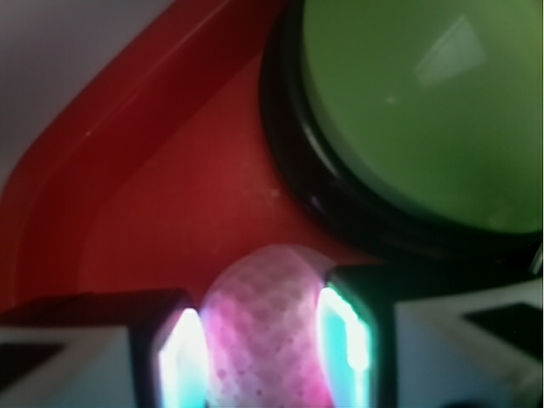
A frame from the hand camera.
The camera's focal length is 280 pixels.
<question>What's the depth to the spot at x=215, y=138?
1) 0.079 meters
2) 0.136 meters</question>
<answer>1)</answer>
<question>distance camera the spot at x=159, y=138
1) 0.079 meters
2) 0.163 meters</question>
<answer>1)</answer>
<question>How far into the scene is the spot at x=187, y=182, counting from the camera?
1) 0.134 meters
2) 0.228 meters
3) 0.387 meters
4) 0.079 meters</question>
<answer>4)</answer>
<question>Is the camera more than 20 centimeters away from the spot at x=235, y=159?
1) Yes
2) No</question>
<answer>2)</answer>
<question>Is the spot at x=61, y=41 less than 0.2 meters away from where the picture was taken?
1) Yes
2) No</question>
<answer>1)</answer>
